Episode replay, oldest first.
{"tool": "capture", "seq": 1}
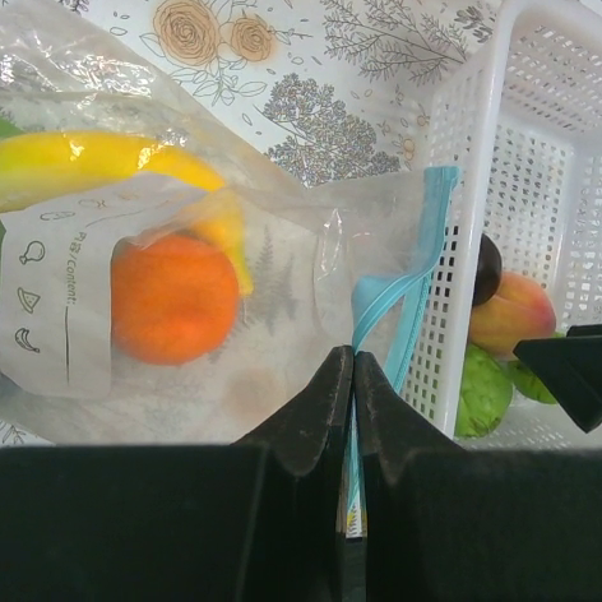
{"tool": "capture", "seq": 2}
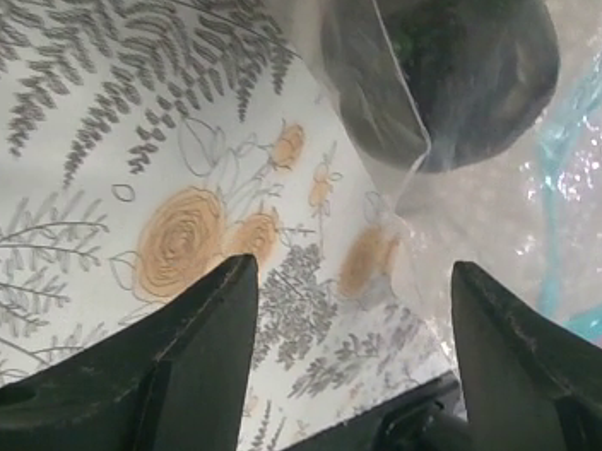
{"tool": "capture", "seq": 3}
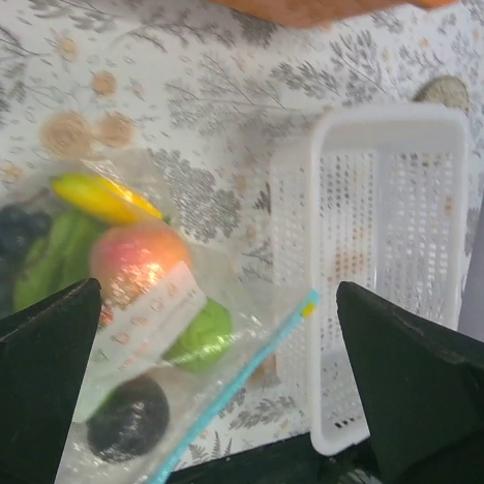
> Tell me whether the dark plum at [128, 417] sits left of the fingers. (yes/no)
Yes.
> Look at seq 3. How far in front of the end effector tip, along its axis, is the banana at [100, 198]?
13.0 centimetres.
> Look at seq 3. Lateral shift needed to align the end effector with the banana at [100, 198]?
Left 8.7 centimetres.
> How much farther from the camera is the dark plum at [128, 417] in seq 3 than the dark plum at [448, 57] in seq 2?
14.6 centimetres.
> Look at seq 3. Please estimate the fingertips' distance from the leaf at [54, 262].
18.8 centimetres.
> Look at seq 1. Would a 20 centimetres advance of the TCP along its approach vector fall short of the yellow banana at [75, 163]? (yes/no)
No.
